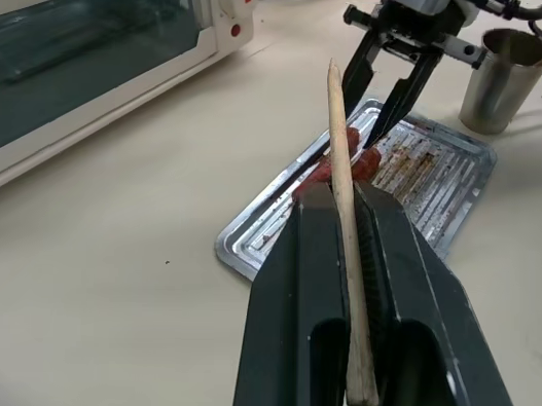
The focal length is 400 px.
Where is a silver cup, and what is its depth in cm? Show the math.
Position in the image: (505, 78)
Edge pixels: (487, 133), (521, 32)
Apparent span = sqrt((521 - 487)**2 + (133 - 32)**2) = 107 px
Actual span ~ 9.5 cm
Distance from the camera = focal length * actual span / apparent span = 400 * 9.5 / 107 = 35.5 cm
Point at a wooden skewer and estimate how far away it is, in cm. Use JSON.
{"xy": [361, 384], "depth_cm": 6.5}
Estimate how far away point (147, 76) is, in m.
0.35
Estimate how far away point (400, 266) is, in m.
0.07
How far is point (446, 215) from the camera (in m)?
0.31
